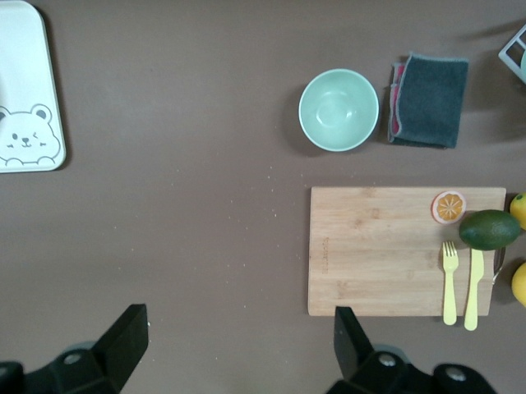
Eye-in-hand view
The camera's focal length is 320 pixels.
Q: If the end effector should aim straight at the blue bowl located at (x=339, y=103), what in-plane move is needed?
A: For a straight-on approach to the blue bowl located at (x=339, y=103), shift the end effector 133 millimetres right and 172 millimetres up.
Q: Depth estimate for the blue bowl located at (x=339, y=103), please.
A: The blue bowl located at (x=339, y=103) has a depth from the camera of 511 millimetres.
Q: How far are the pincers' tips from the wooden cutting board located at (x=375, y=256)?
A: The gap between the jaw tips and the wooden cutting board is about 449 millimetres.
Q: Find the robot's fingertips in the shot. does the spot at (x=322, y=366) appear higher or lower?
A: In the shot, the spot at (x=322, y=366) appears lower than the robot's fingertips.
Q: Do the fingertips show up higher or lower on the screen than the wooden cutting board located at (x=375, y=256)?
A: In the shot, the fingertips appear lower than the wooden cutting board located at (x=375, y=256).
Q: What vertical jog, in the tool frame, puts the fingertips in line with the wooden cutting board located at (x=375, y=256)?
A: The up/down offset of the wooden cutting board located at (x=375, y=256) from the tool axis, in the gripper frame, is 89 millimetres down.
